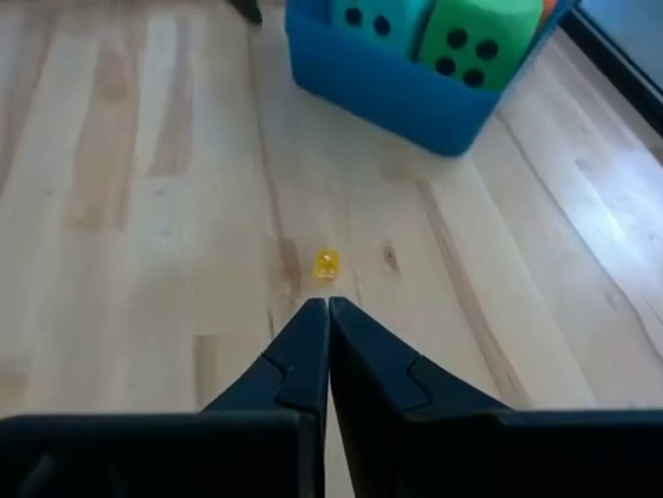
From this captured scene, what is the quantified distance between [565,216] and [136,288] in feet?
0.999

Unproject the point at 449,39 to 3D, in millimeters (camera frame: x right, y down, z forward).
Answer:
(94, -168, 368)

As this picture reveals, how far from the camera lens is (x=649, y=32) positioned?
2.511 metres

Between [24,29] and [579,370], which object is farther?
[24,29]

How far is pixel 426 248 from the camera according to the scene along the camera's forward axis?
1.018 feet

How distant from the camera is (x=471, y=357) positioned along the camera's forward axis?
0.874 ft

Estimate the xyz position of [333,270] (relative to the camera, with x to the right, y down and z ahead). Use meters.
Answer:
(0.001, 0.014, 0.288)

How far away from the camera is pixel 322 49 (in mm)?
356

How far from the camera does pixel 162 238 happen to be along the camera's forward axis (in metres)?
0.287

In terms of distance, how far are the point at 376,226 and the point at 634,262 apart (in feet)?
0.589

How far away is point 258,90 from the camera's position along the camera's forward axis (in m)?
0.392

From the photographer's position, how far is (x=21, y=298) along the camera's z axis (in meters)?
0.248

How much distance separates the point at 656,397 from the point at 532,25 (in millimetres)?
269

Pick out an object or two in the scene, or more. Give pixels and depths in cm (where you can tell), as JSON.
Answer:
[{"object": "tray wall", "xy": [408, 118], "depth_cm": 35.9}, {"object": "green die", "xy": [477, 33], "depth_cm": 35.7}, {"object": "teal die", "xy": [372, 17]}]

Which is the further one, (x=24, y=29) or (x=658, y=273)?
(x=24, y=29)

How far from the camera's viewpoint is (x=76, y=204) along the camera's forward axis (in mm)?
294

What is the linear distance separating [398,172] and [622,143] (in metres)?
0.208

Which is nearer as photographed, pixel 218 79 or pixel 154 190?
pixel 154 190
